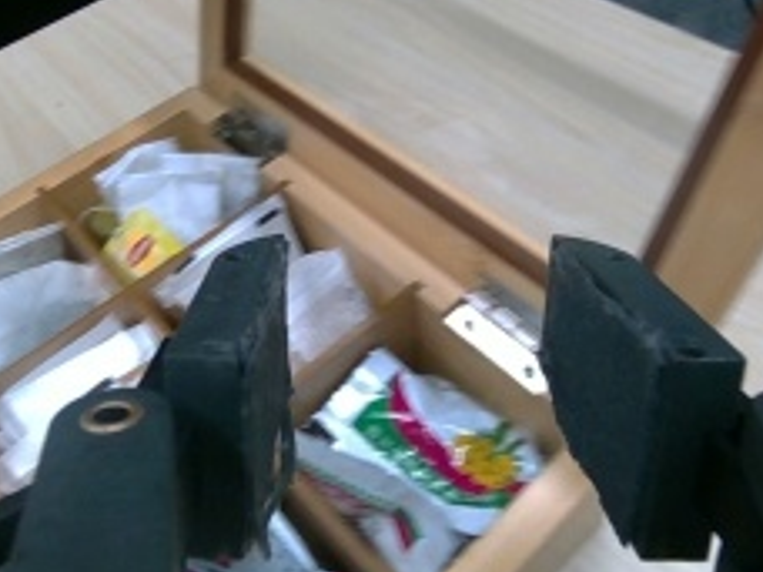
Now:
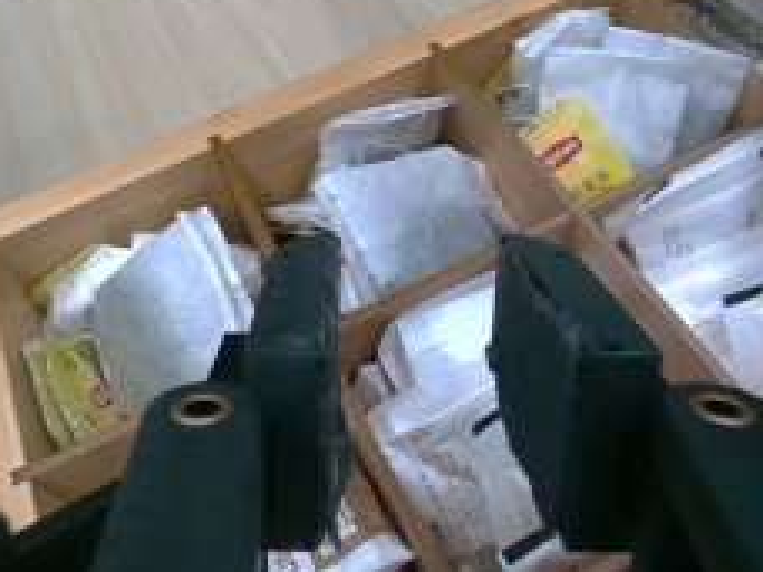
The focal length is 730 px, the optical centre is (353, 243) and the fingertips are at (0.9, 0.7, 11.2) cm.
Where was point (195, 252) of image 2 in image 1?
out of view
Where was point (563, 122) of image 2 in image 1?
[138, 227]
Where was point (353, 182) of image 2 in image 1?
out of view
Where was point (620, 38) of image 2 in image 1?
[171, 161]
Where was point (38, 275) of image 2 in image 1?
out of view
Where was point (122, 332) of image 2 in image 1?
out of view
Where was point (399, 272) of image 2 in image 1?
[6, 359]
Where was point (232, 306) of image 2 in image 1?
out of view
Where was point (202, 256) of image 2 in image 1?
out of view
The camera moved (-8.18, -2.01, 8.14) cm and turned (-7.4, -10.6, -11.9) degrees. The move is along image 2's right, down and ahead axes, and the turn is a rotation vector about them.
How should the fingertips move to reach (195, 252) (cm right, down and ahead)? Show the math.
Match in image 1: out of view, so can't triangulate
Depth ≈ 17.2 cm
Right of the camera = (x - centre x) × depth / focal length = (195 - 353) × 17.2 / 730 = -3.7 cm
Down from the camera = (y - centre y) × depth / focal length = (252 - 243) × 17.2 / 730 = 0.2 cm
Offset = (right, down, depth) - fingertips = (-3.7, 0.2, 17.2) - (0.9, 0.7, 11.2) = (-4.6, -0.5, 6.0) cm
Is that point where the fingertips would close? no
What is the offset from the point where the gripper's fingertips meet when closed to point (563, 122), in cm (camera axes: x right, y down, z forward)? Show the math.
Match in image 1: (138, 227)
Lens distortion: small
Without the rotation = (138, 227) rotated by (7.4, 10.6, 11.9) degrees = (293, 105)
Shift in x = 293 - 563 = -270 px
Pixels from centre = 293 - 353 = -60 px
Depth = (focal length × move right - pixels from centre × move ahead) / shift = (730 × (-8.18) - (-60) × 8.14) / (-270) = (-5971.4 - (-488.4)) / (-270) = -5483 / (-270) = 20.3 cm
Right of the camera = (x - centre x) × depth / focal length = (563 - 353) × 20.3 / 730 = 5.8 cm
Down from the camera = (y - centre y) × depth / focal length = (122 - 243) × 20.3 / 730 = -3.4 cm
Offset = (right, down, depth) - fingertips = (5.8, -3.4, 20.3) - (0.9, 0.7, 11.2) = (4.9, -4.1, 9.1) cm
Is that point where the fingertips would close? no
